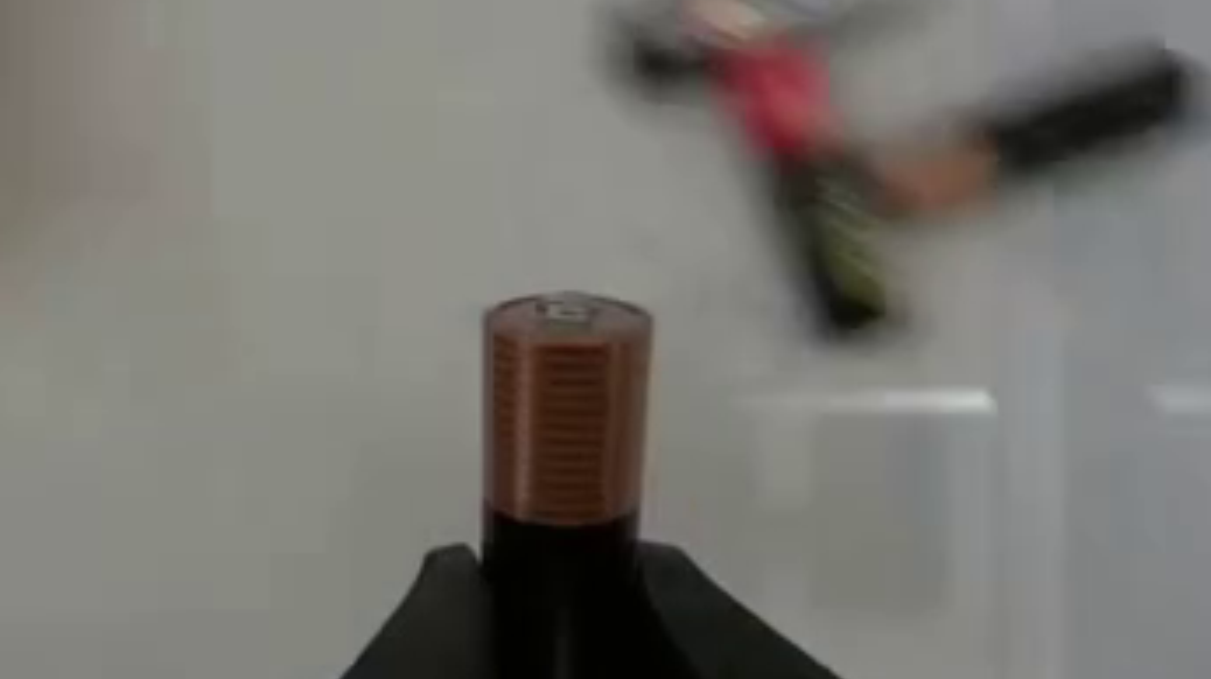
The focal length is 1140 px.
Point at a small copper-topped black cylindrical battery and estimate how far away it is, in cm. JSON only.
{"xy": [565, 341], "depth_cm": 8.9}
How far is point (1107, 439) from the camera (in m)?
0.180
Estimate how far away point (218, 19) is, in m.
0.201
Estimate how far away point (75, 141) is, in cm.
20.6
